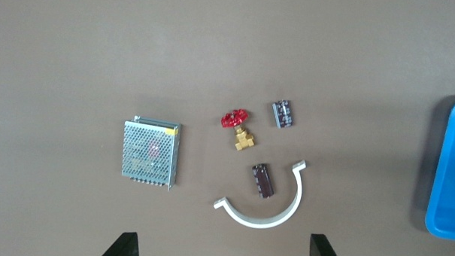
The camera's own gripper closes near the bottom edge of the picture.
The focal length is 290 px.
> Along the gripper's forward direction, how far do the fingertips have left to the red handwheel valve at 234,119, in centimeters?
36.6 centimeters
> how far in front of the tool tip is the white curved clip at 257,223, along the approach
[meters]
0.412 meters
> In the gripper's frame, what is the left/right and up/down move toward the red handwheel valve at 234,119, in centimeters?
Left: 0.5 centimeters, then up: 6.6 centimeters
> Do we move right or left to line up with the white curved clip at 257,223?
Right
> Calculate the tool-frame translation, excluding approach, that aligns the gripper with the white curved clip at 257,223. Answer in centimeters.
Right: 4.0 centimeters, then down: 14.3 centimeters
